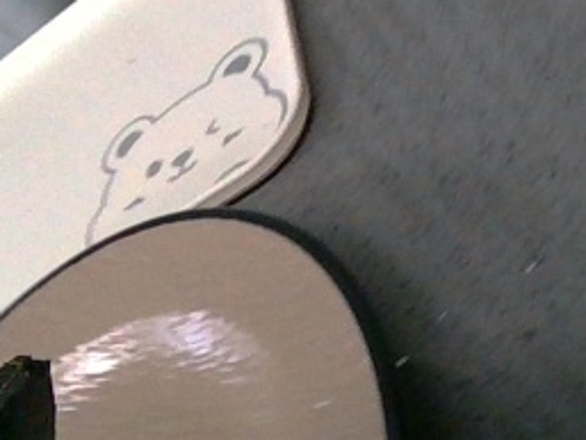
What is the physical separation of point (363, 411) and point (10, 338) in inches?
6.40

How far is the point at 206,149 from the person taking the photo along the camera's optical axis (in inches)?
15.75

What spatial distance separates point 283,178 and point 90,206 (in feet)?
0.404

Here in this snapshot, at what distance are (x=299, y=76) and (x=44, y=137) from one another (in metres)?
0.206

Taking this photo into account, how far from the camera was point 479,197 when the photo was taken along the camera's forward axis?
0.288m

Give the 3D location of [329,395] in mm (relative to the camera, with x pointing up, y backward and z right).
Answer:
(-41, -214, 9)

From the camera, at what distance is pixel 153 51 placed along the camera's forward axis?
50.1cm

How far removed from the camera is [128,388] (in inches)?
11.57

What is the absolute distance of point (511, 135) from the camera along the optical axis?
0.294 meters

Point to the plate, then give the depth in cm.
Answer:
(258, 402), 24.7 cm

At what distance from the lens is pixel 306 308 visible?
0.232m

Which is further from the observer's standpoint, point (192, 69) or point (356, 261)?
point (192, 69)

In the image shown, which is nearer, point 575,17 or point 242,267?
point 242,267

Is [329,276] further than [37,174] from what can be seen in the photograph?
No

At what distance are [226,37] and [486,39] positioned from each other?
164 millimetres

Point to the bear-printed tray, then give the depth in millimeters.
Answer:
[30, 242], 454 millimeters

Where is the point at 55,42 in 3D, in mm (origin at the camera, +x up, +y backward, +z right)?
(117, -596, -155)

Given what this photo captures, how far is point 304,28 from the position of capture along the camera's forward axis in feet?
1.372

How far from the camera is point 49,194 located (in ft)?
1.558
